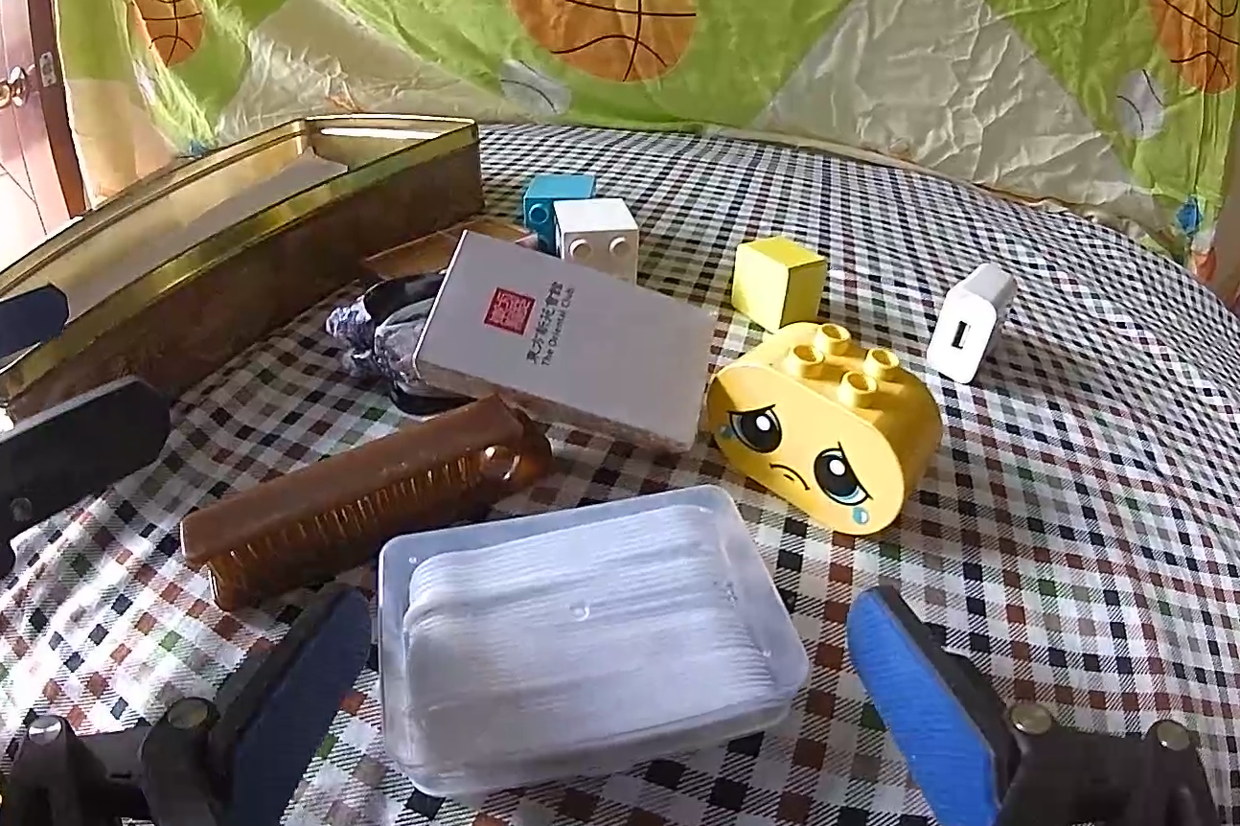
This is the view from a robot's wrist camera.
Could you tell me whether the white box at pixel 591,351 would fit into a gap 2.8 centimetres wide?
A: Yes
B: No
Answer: B
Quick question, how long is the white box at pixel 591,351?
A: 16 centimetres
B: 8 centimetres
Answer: B
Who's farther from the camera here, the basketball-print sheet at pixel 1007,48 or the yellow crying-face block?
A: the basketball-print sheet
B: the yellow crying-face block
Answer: A
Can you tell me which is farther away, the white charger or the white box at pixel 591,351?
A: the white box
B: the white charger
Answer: B
